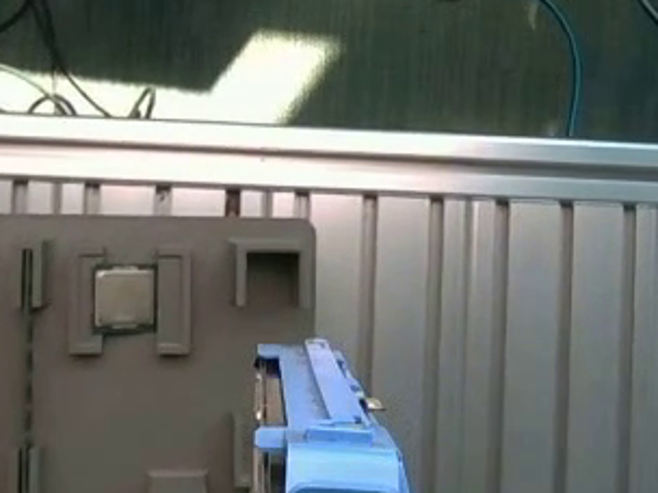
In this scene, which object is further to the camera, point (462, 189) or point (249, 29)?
point (249, 29)

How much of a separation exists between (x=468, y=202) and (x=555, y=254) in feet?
0.202

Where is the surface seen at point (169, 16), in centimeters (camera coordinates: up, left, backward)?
(35.9, 24.8, -130.9)

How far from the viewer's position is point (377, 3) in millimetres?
1365

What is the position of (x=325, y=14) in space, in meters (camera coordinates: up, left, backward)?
(0.370, 0.006, -1.350)

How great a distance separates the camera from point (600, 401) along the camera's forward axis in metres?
0.527

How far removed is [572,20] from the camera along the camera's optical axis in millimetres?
1415

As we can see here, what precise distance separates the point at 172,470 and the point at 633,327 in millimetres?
287

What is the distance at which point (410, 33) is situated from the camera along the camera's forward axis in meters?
1.373

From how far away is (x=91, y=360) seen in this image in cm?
46.7

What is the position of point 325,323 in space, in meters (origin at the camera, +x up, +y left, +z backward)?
(-0.044, 0.002, -0.500)

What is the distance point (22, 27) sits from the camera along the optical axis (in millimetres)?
1274

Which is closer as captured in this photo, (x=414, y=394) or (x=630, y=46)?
(x=414, y=394)

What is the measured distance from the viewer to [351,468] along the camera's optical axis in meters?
0.127

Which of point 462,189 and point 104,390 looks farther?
point 462,189

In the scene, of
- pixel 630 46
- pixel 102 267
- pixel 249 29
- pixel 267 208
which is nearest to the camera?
pixel 102 267

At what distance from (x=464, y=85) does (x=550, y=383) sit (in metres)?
0.931

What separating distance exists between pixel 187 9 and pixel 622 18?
71.4 cm

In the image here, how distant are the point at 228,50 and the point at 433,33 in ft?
1.091

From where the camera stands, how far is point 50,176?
1.557 ft

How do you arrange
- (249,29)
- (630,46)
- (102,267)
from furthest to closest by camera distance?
1. (630,46)
2. (249,29)
3. (102,267)

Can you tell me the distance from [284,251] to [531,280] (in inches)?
5.97

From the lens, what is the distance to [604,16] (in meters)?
1.423
